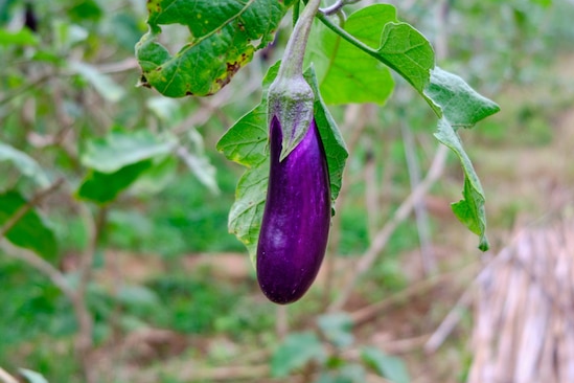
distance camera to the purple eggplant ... 55 centimetres
